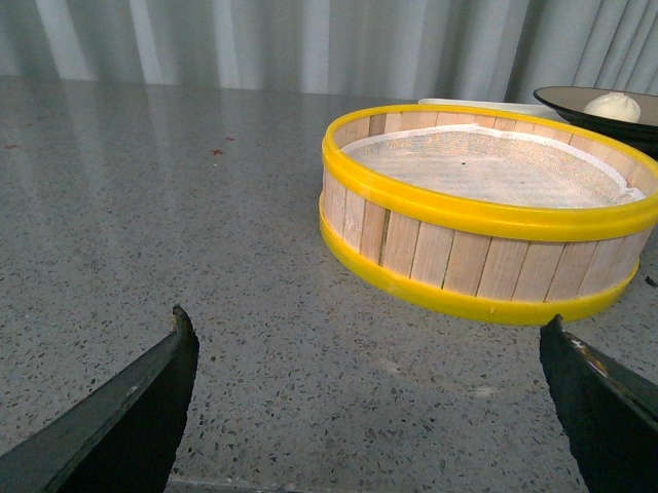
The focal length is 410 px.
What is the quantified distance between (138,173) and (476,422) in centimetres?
35.0

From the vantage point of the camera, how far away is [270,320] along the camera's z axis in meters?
0.21

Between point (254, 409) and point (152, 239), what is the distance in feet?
0.52

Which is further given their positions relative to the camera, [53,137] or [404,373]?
[53,137]

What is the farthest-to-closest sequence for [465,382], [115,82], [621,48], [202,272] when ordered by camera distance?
[115,82]
[621,48]
[202,272]
[465,382]

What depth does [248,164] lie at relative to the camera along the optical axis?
0.41m

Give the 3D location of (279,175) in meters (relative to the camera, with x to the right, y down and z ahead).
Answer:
(-0.047, -0.074, 0.390)

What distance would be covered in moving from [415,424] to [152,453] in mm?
115

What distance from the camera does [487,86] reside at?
699 mm

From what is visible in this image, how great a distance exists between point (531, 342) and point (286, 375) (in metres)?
0.13

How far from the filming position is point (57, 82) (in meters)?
0.74

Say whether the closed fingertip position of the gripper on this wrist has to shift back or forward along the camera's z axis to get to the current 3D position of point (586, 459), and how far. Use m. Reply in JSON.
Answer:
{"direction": "back", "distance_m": 0.018}

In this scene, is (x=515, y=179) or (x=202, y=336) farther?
(x=515, y=179)

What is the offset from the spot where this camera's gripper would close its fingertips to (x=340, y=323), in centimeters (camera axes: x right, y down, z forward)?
(-0.2, 1.6, 11.4)

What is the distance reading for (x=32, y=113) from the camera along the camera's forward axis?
0.54 m

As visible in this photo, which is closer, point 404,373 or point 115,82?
point 404,373

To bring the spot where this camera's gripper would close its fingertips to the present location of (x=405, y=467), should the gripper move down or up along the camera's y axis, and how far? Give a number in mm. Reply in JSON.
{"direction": "down", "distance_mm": 58}

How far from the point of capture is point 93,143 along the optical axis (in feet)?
1.46

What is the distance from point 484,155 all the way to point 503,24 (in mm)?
411

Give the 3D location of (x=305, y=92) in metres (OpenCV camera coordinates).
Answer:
(-0.041, -0.289, 0.742)

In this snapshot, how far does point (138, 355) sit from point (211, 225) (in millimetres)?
129

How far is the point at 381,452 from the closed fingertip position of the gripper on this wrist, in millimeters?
77

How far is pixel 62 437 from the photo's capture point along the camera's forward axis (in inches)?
2.49

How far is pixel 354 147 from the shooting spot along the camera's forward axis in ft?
1.09

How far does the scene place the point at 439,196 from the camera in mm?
198

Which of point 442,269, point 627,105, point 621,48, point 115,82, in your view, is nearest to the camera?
point 442,269

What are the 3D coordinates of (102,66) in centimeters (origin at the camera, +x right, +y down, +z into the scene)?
(-41.3, -34.0, 74.1)
